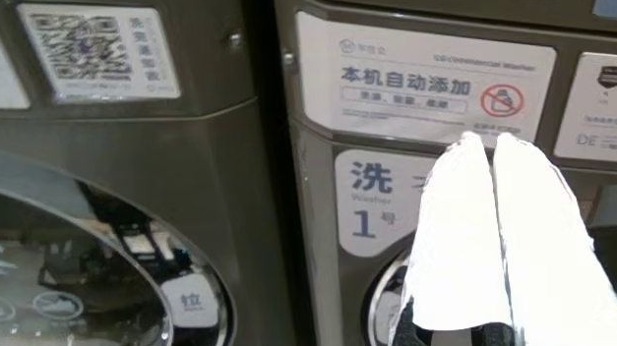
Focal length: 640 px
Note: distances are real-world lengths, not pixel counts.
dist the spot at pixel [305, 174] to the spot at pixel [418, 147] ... 123 mm.
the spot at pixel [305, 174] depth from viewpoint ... 604 mm.
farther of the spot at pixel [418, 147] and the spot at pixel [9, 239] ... The spot at pixel [9, 239].
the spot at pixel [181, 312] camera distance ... 793 mm.
